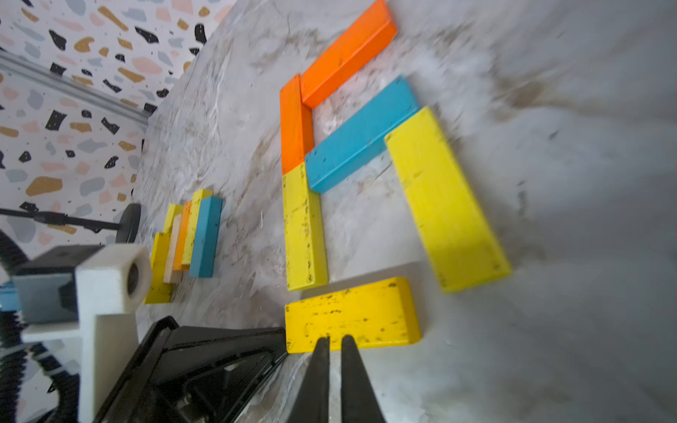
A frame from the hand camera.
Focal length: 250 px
In this picture, how far from the camera is the point at <404, 123> (cm)? Number only.
Answer: 14.5
Estimate how far from the lens the point at <421, 205> is. I need it in cm. Number only.
Answer: 13.0
Which of these is closer to the viewer: the point at <627, 135> or the point at <293, 178>?
Answer: point at <627, 135>
